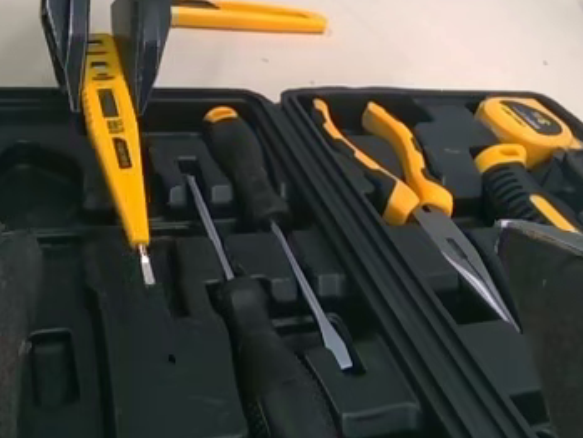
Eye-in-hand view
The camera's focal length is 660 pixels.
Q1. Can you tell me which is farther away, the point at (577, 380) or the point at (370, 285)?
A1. Farther: the point at (370, 285)

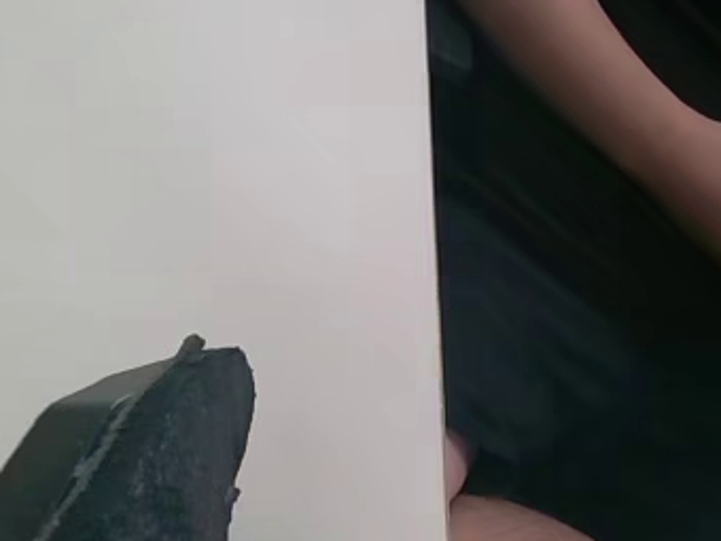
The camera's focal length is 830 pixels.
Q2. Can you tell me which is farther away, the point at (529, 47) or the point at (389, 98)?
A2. Farther: the point at (529, 47)

